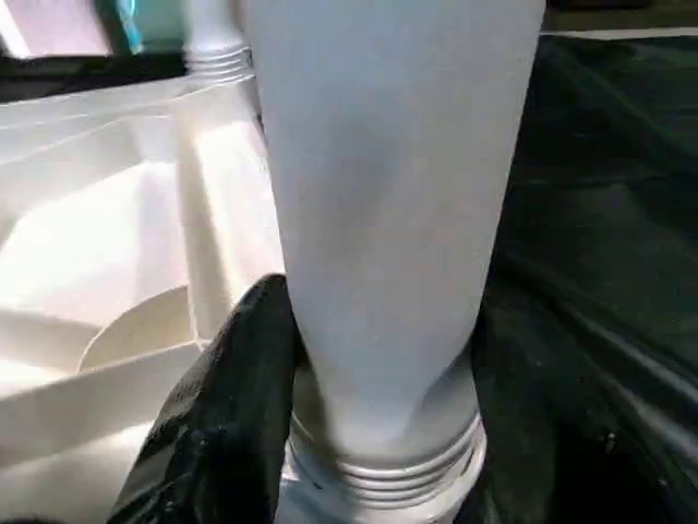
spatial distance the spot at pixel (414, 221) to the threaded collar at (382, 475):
59mm
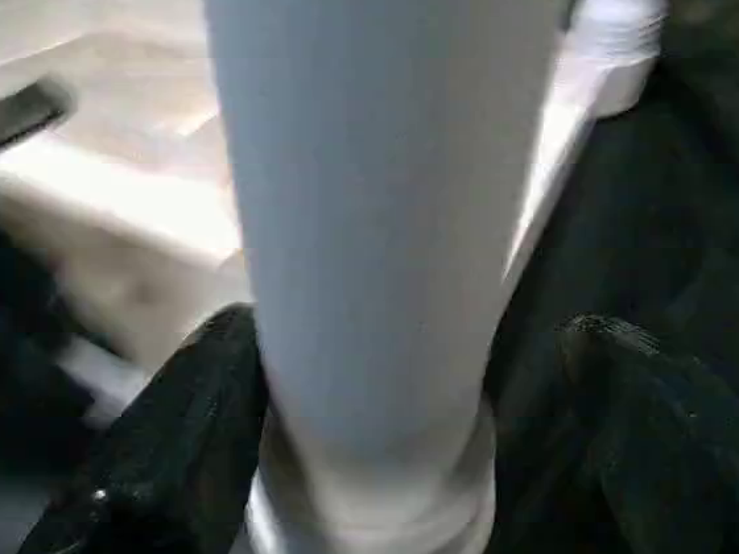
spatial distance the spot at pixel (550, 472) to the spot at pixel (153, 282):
170mm
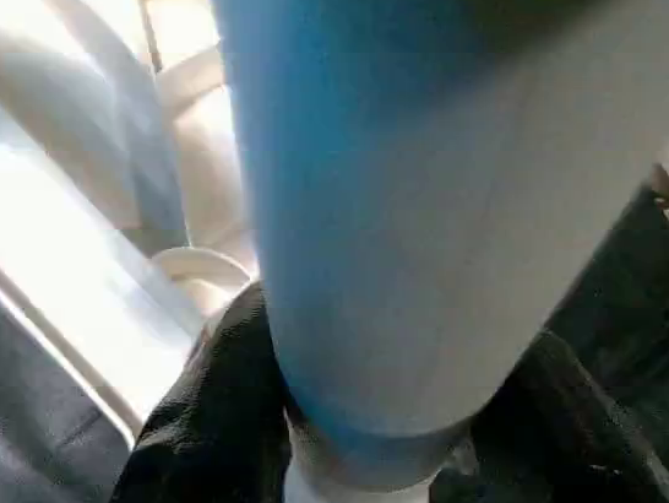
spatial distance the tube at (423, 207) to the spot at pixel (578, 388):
44mm
